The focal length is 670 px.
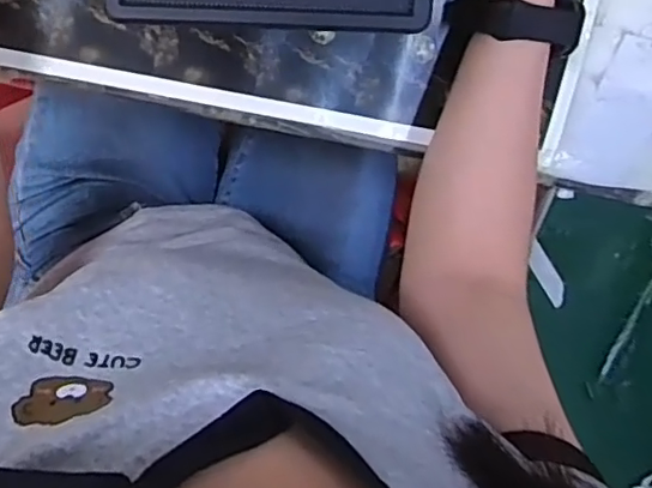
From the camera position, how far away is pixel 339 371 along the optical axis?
318 millimetres

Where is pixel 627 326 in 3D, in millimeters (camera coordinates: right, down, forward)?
(232, 59, 592)

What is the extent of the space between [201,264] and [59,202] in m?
0.299

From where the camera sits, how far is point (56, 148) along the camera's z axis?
57.8cm

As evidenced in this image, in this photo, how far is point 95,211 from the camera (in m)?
0.580

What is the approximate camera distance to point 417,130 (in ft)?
1.632

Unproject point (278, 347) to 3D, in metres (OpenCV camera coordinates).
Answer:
(-0.024, 0.045, 0.313)

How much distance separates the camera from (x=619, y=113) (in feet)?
1.700

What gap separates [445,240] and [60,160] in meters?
0.348

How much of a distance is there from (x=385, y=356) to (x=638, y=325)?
32.9 cm

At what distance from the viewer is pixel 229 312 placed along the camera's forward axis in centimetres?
32.5

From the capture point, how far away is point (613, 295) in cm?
57.9

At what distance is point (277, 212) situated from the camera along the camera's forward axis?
654mm

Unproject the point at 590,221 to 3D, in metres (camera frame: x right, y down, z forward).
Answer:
(0.196, -0.022, 0.552)

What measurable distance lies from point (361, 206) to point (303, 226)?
2.36 inches

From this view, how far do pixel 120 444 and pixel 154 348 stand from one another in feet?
0.171

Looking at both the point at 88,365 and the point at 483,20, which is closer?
the point at 88,365

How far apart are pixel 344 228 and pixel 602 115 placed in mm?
252

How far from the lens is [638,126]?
1.713ft
